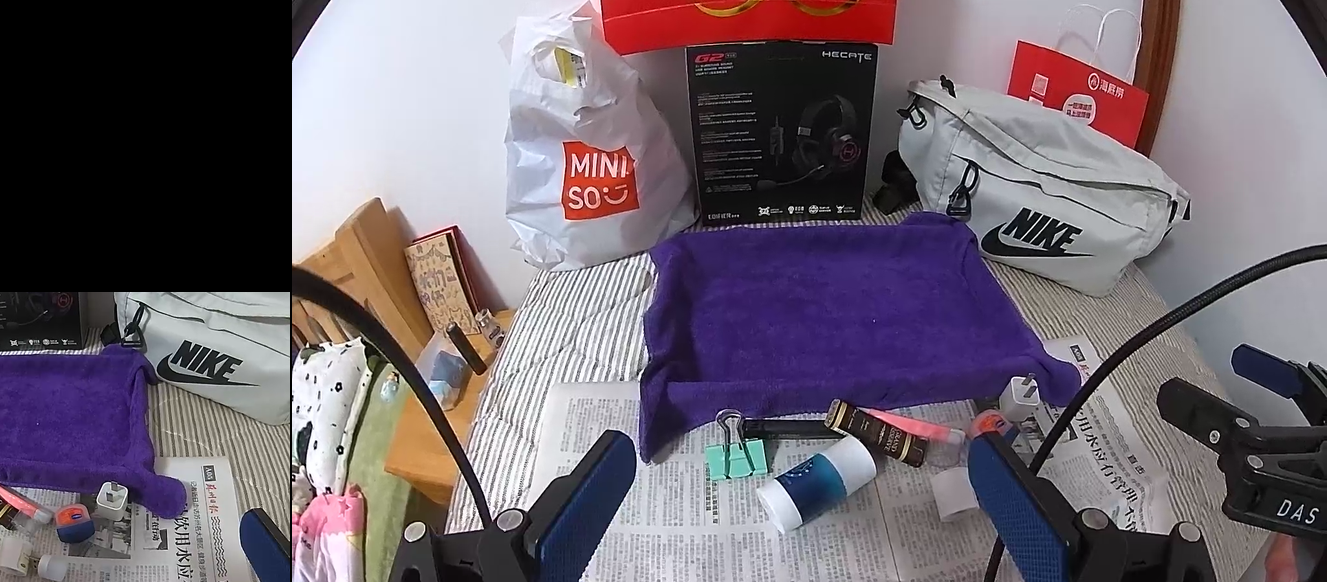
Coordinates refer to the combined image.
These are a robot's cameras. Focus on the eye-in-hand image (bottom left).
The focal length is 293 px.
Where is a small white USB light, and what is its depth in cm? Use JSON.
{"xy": [52, 569], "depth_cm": 23.3}
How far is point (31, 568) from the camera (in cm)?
24.6
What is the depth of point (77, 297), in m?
0.439
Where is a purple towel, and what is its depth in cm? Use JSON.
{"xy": [34, 415], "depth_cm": 38.7}
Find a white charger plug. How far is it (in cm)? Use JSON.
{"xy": [112, 500], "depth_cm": 27.0}
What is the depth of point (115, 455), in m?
0.337
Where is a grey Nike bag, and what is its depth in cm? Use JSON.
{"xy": [243, 335], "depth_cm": 32.7}
